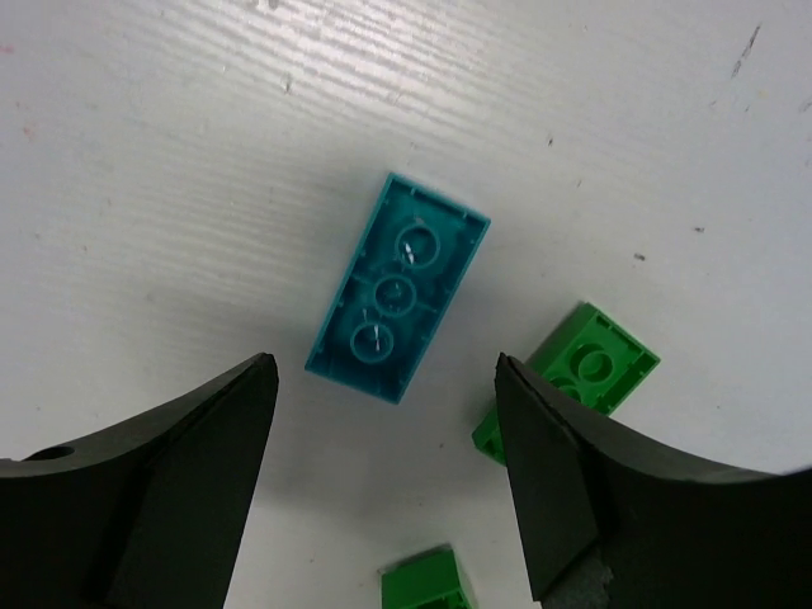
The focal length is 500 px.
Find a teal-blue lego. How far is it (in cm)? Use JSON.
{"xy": [421, 240], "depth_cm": 14.4}
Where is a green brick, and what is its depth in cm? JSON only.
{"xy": [426, 582], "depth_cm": 19.2}
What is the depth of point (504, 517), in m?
0.20
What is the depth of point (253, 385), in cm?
12.7
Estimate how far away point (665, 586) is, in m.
0.06
